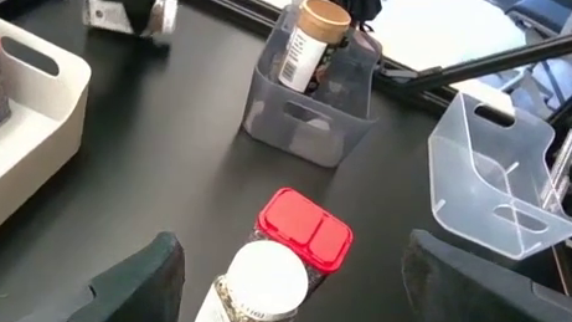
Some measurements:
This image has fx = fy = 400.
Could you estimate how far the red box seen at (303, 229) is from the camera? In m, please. The red box seen at (303, 229) sits about 0.274 m away.
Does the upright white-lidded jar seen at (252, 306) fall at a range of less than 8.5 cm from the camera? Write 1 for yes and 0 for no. 0
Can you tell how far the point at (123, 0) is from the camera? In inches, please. 15.8 in from the camera.
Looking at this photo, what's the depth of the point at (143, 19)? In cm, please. Roughly 46.9 cm from the viewpoint.
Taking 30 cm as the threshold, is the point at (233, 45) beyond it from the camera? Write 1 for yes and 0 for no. 1
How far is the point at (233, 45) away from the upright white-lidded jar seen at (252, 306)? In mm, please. Looks like 439 mm.
